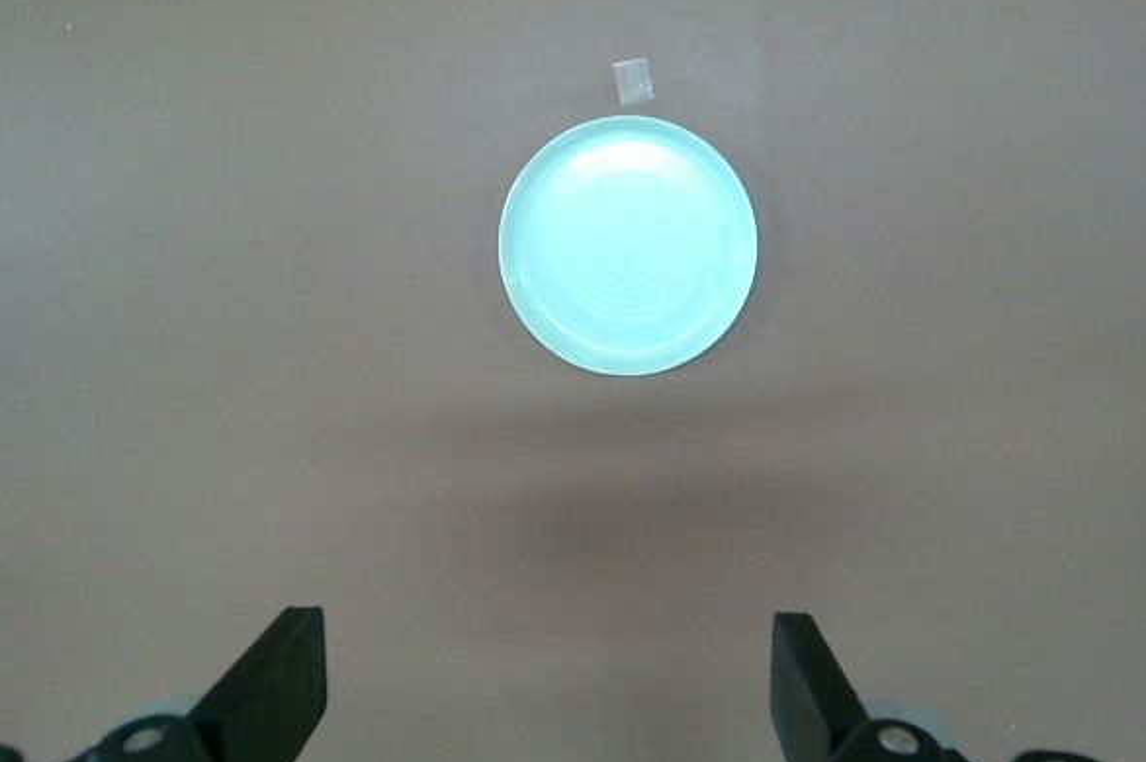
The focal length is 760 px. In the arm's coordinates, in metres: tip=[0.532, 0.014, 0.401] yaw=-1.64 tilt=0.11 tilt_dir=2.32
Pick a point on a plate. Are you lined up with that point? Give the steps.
Plate: at (628, 231)
Where the gripper would land: (627, 333)
Error right in the image ≈ 0.001 m
Error up in the image ≈ 0.075 m
Image right, in the arm's axes = (cos(yaw), sin(yaw)) = (cos(-1.64), sin(-1.64)) = (-0.069, -0.998)
Image up, in the arm's axes = (-sin(yaw), cos(yaw)) = (0.998, -0.069)
Move = error right × image right + error up × image up = 0.001 × (-0.069, -0.998) + 0.075 × (0.998, -0.069) = (0.075, -0.006) m
Goal = tip + move = (0.532, 0.014) + (0.075, -0.006) = (0.607, 0.008) m
Length of the move = √(0.075² + (-0.006)²) = 0.075 m
Lined up (within 0.02 m)? 0.075 ≥ 0.02, so no
